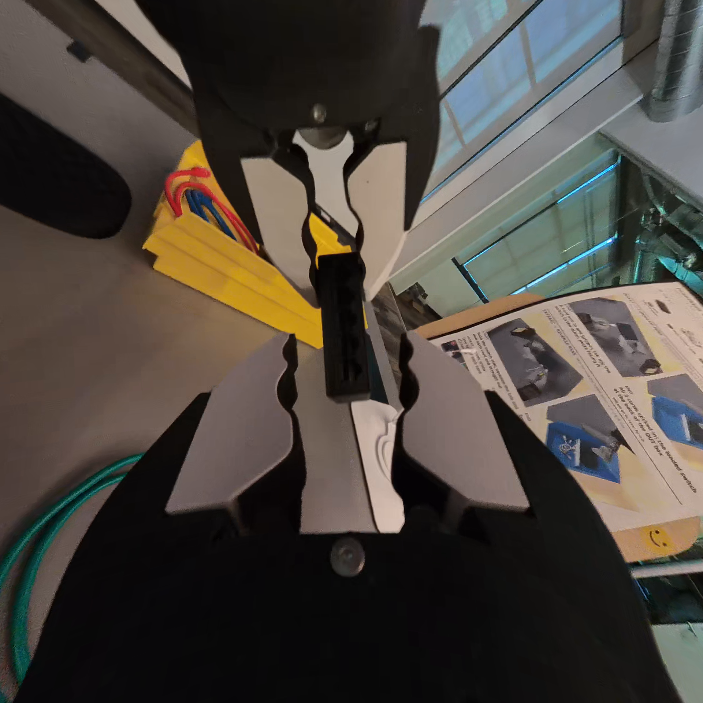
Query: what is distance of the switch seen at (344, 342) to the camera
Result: Approx. 16.2 cm.
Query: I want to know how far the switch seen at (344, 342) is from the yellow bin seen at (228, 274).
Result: Approx. 25.6 cm.
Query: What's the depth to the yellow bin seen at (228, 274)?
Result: Approx. 35.5 cm.
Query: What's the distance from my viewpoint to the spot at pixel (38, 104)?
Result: Approx. 33.0 cm.
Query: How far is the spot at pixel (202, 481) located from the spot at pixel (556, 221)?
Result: Approx. 525.1 cm.
